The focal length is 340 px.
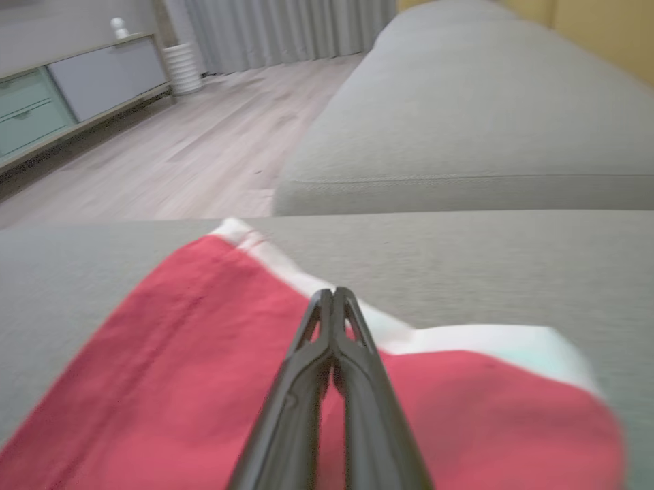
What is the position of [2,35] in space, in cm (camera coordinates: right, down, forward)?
(-180.1, -117.1, 185.4)

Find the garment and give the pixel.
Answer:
(178,381)

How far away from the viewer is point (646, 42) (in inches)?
22.62

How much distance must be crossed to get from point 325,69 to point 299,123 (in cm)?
130.9

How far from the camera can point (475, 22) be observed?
105.8cm

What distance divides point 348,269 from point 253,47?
371.4 centimetres

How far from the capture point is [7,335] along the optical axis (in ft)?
0.700

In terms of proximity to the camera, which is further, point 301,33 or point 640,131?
point 301,33

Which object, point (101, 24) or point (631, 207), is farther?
point (101, 24)

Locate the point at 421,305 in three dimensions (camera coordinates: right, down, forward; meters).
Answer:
(0.050, 0.032, 0.176)

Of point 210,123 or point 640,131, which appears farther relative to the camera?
point 210,123

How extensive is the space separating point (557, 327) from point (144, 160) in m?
1.941

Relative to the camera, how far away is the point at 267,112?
2041mm

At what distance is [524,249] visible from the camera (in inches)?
8.17

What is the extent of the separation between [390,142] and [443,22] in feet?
3.545

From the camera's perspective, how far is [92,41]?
93.43 inches

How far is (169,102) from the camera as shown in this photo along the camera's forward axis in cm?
282.6

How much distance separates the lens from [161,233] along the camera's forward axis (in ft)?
1.002
